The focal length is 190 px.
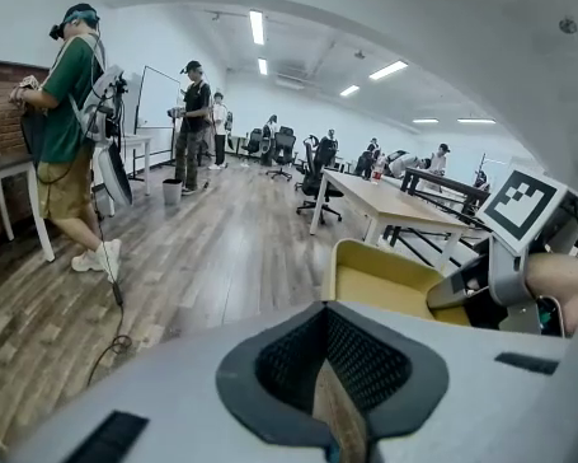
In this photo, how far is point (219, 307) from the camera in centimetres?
116.8

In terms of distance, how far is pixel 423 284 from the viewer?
0.215m

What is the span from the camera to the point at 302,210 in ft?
9.740

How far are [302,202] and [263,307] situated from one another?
91.40 inches

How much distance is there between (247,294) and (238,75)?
682.4cm

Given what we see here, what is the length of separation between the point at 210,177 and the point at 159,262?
2.744 m

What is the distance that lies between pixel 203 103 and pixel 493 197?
2904 mm

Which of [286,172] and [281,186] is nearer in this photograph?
[281,186]

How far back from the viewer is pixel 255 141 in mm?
6150

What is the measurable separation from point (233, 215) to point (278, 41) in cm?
450.2

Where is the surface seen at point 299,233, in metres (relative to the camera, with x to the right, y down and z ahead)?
(0.117, 0.023, 2.247)

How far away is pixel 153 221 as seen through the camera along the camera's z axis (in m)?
1.866

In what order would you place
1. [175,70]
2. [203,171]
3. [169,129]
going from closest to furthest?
[175,70] < [169,129] < [203,171]

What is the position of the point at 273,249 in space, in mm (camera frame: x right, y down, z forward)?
(-146, 176, 1855)

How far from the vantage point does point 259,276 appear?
1490mm

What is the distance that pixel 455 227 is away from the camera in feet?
3.235

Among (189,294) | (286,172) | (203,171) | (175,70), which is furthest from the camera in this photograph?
(286,172)

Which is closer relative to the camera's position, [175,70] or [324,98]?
[175,70]

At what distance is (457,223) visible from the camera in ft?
3.308

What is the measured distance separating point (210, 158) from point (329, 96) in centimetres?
419.7

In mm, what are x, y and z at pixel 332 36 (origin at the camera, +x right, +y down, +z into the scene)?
(733, -4026, 2736)

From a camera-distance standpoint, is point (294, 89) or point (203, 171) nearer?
point (203, 171)

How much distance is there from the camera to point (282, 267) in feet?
5.357
